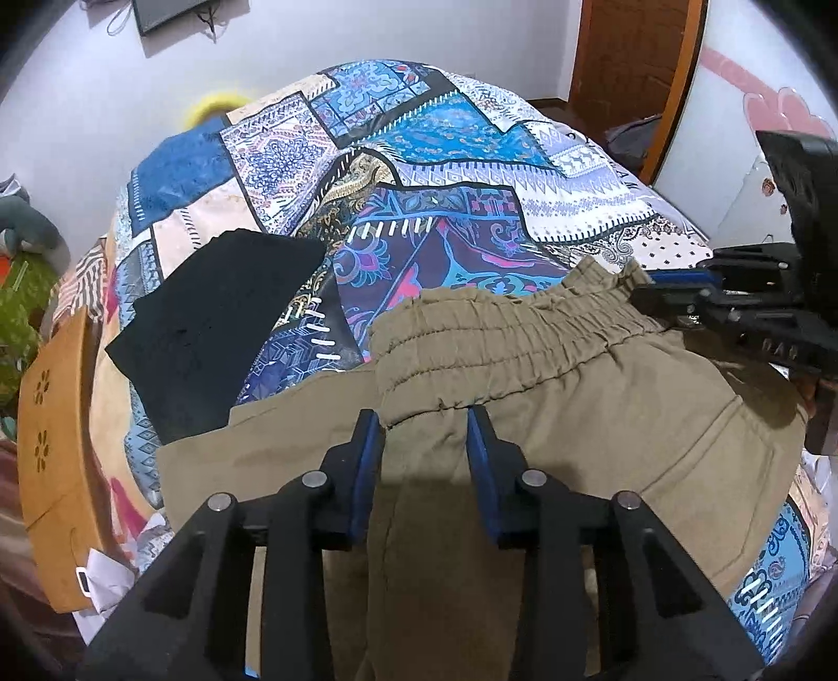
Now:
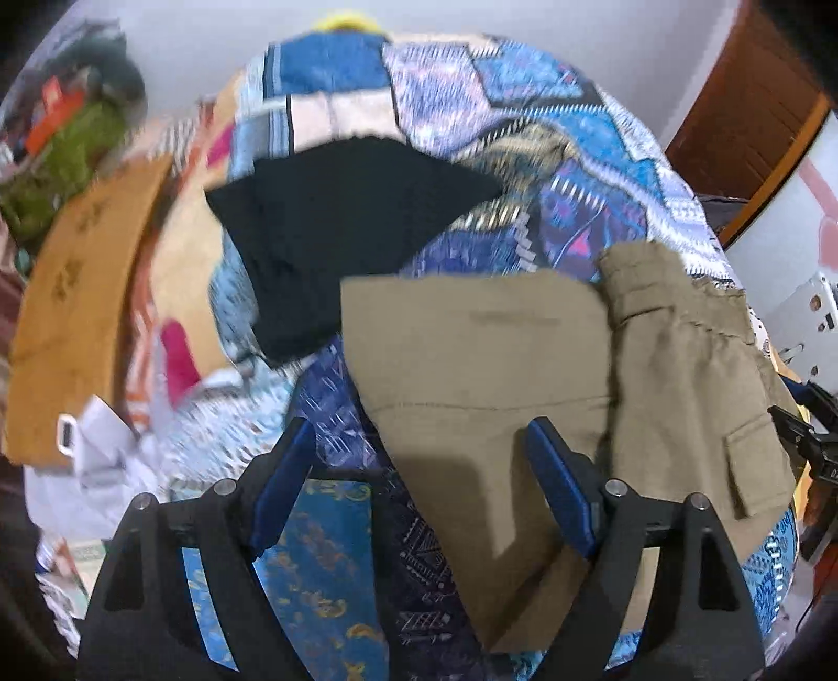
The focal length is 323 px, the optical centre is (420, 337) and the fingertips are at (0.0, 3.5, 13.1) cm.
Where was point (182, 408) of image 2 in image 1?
[143, 548]
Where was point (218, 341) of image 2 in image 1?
[140, 493]
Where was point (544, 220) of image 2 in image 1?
[344, 289]
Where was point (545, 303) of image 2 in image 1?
[306, 424]
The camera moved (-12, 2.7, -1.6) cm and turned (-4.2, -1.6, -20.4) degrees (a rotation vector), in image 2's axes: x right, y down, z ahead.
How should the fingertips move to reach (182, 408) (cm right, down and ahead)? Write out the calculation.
Match in image 1: (143, 548)
Lens distortion: too large to triangulate
Estimated depth ≈ 19.9 cm
Right of the camera ≈ -18.9 cm
Down from the camera ≈ 5.6 cm
Offset = (right, down, depth) − fingertips = (-18.9, 5.6, 19.9) − (0.0, 3.5, 13.1) = (-18.9, 2.1, 6.8) cm
Between the fingers? no
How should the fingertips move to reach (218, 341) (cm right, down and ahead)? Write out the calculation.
Match in image 1: (140, 493)
Lens distortion: too large to triangulate
Estimated depth ≈ 21.1 cm
Right of the camera ≈ -15.4 cm
Down from the camera ≈ 0.3 cm
Offset = (right, down, depth) − fingertips = (-15.4, 0.3, 21.1) − (0.0, 3.5, 13.1) = (-15.4, -3.2, 8.0) cm
Between the fingers? no
